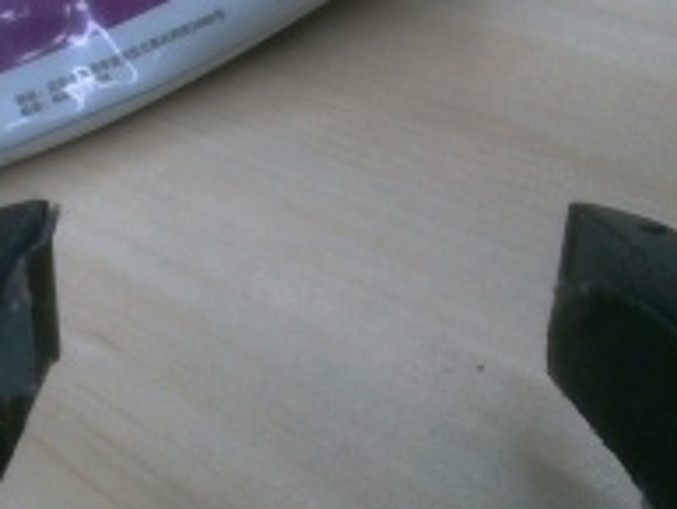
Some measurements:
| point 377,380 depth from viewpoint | 13.1 cm |
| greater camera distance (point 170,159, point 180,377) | Point 170,159 |
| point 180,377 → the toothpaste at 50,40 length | 7.2 cm |
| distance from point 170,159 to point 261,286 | 3.6 cm |
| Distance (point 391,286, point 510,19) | 6.7 cm |
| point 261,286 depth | 14.1 cm |
